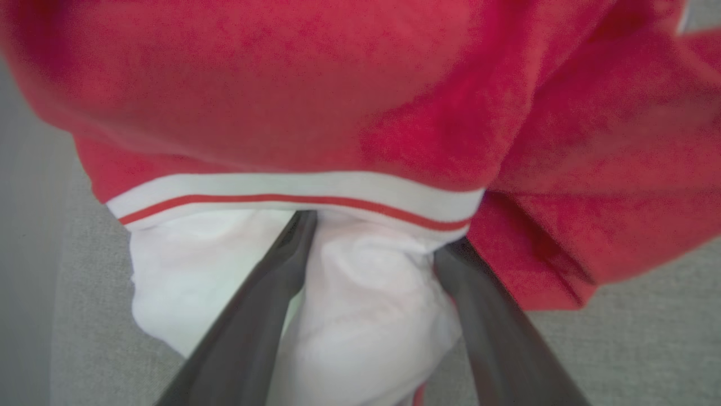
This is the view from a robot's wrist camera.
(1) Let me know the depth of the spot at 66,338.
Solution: Roughly 5.4 in.
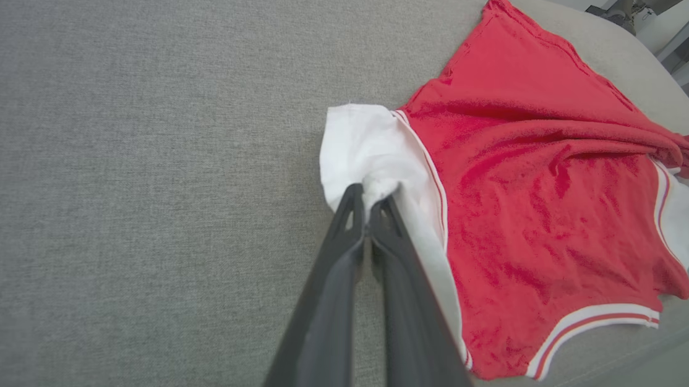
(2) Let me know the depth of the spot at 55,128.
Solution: Roughly 6.5 in.
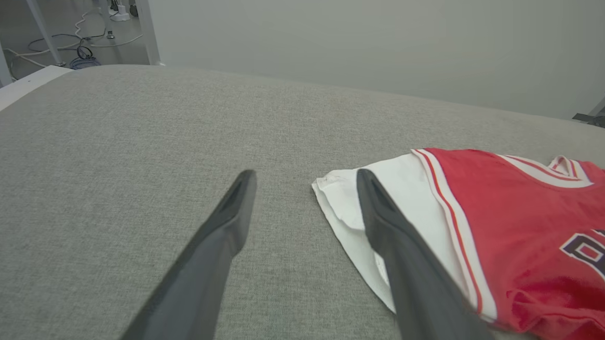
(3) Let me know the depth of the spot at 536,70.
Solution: Roughly 23.7 in.
